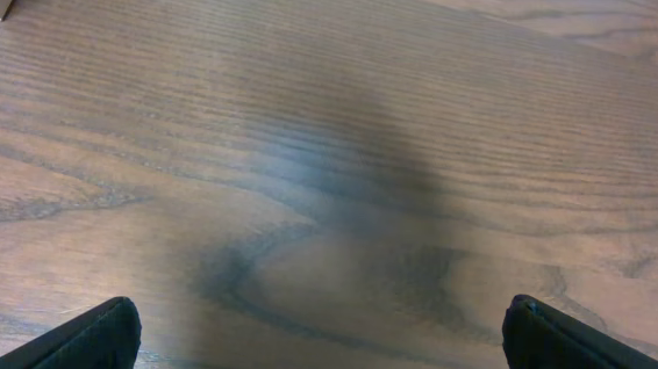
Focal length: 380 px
Nearer to camera: the spot at x=298, y=295, or the spot at x=464, y=207?
Answer:
The spot at x=298, y=295.
Estimate depth: the spot at x=305, y=132. Report lengths in m.
Answer:
0.203 m.
I'm checking: the spot at x=435, y=226 further than 0.4 m from the camera? (yes/no)
Answer:
No.
